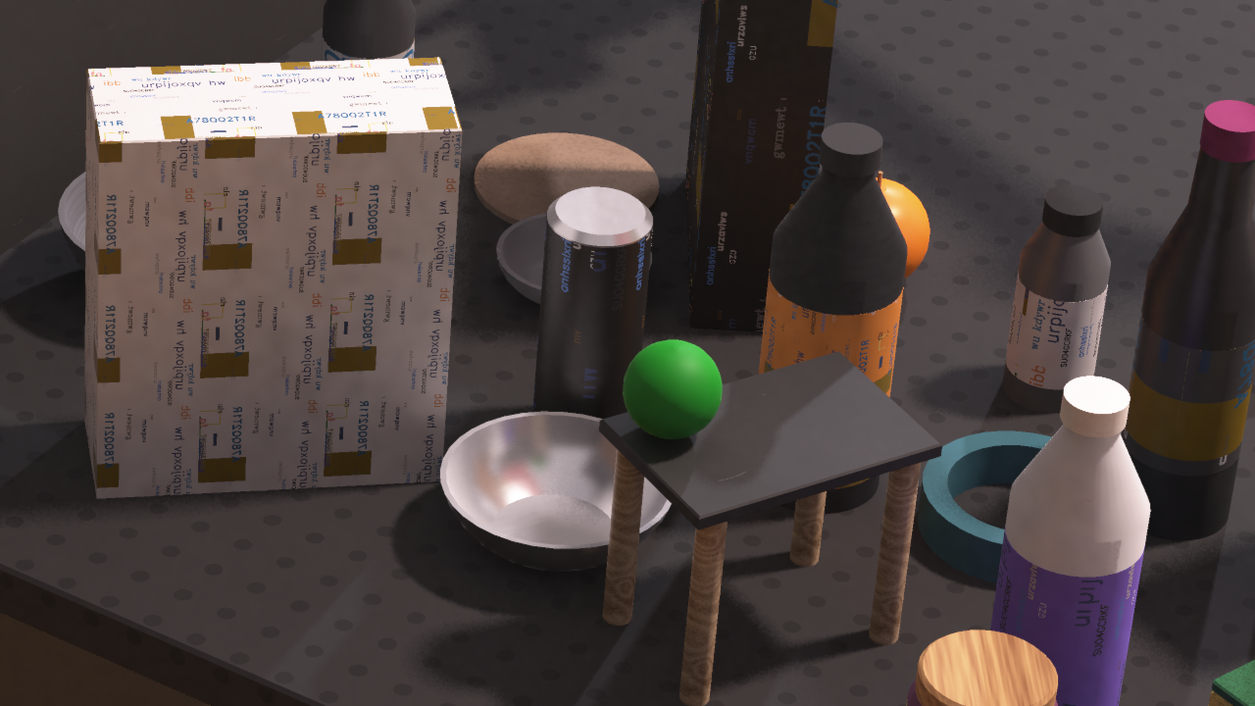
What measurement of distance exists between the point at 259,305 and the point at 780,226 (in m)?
0.259

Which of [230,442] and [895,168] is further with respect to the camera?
[895,168]

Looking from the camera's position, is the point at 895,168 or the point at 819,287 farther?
the point at 895,168

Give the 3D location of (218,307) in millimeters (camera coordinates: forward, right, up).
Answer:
(2201, -198, 22)

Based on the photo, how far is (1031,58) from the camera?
2685 mm

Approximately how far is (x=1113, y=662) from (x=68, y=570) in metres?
0.507

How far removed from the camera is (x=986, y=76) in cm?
266.3

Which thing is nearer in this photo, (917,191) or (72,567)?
(72,567)

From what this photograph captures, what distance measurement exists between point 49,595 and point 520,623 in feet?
0.746

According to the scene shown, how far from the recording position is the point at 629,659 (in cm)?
217.5

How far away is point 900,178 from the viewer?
256.0 centimetres

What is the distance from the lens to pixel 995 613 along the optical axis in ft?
6.907

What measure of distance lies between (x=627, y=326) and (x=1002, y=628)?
0.281 metres

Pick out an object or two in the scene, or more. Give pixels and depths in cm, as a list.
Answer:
- coaster (556,171): 253.4 cm
- bowl (540,489): 227.6 cm

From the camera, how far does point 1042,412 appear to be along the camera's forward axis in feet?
7.792

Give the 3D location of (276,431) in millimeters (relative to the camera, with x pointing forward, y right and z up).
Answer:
(2248, -173, -39)

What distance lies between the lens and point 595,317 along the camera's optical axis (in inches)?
88.95

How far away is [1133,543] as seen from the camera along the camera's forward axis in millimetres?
2061
